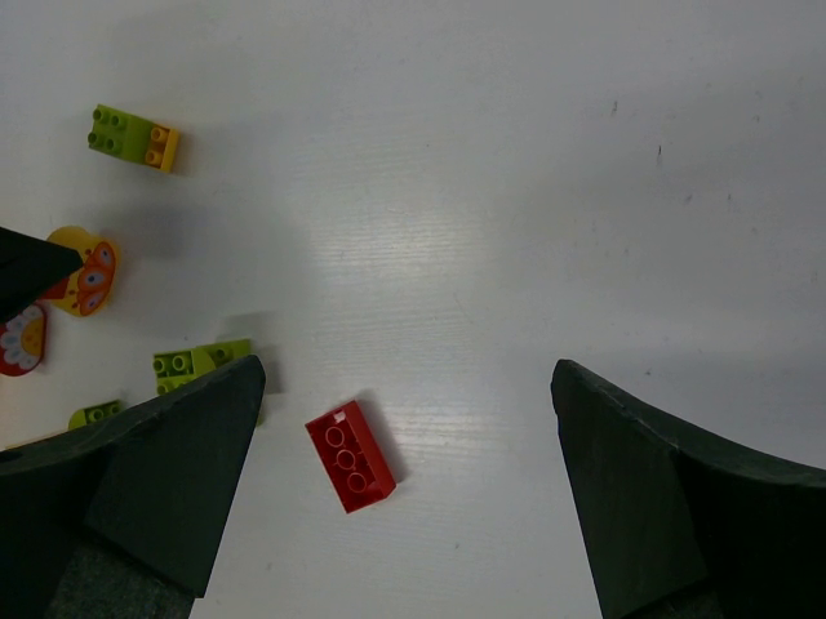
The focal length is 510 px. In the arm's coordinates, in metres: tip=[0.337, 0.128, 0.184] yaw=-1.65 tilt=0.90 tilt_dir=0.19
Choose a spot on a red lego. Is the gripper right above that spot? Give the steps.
Red lego: pixel (359, 473)
Going straight down, the gripper lands at: (505, 333)
Error right in the picture ≈ -0.087 m
Error up in the picture ≈ -0.089 m
Picture right, in the arm's axes = (cos(yaw), sin(yaw)) = (cos(-1.65), sin(-1.65)) = (-0.079, -0.997)
Picture up, in the arm's axes = (-sin(yaw), cos(yaw)) = (0.997, -0.079)
Move = error right × picture right + error up × picture up = -0.087 × (-0.079, -0.997) + (-0.089) × (0.997, -0.079) = (-0.082, 0.094) m
Target = tip + move = (0.337, 0.128) + (-0.082, 0.094) = (0.255, 0.222) m
Distance to move = √((-0.082)² + 0.094²) = 0.125 m
Lined up (within 0.02 m)? 0.125 ≥ 0.02, so no
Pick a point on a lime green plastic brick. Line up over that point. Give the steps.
Lime green plastic brick: pixel (119, 134)
Going straight down, the gripper lands at: (505, 333)
Error right in the picture ≈ -0.254 m
Error up in the picture ≈ 0.132 m
Picture right, in the arm's axes = (cos(yaw), sin(yaw)) = (cos(-1.65), sin(-1.65)) = (-0.079, -0.997)
Picture up, in the arm's axes = (-sin(yaw), cos(yaw)) = (0.997, -0.079)
Move = error right × picture right + error up × picture up = -0.254 × (-0.079, -0.997) + 0.132 × (0.997, -0.079) = (0.152, 0.243) m
Target = tip + move = (0.337, 0.128) + (0.152, 0.243) = (0.489, 0.371) m
Distance to move = √(0.152² + 0.243²) = 0.287 m
Lined up already (within 0.02 m)? 0.287 ≥ 0.02, so no
